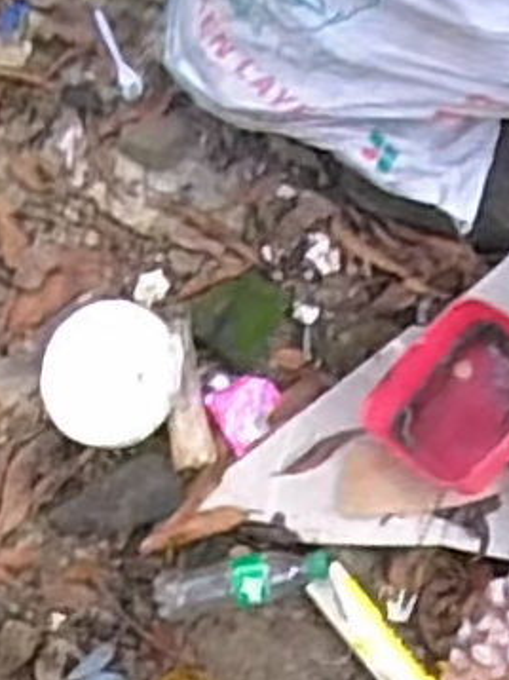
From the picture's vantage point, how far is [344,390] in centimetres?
139.1

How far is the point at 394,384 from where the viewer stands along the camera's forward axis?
134.1cm

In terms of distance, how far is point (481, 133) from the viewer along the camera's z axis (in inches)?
52.46

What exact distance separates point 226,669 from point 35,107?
2.402 feet

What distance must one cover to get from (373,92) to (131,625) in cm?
64.3

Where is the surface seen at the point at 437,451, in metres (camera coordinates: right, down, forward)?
(0.207, 0.125, 1.323)

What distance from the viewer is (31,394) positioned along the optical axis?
1433 millimetres

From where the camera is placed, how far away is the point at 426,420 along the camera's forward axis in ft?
4.372

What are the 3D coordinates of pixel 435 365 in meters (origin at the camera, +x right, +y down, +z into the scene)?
(0.207, 0.029, 1.336)

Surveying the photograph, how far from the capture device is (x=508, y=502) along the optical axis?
1.305 m

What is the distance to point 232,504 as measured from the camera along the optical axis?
53.58 inches

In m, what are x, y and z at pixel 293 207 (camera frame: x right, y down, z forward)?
(0.049, -0.165, 1.477)

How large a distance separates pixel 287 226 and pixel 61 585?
511 mm

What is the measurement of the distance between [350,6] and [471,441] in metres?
0.497

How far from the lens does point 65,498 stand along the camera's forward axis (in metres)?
1.404

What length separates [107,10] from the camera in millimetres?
1530
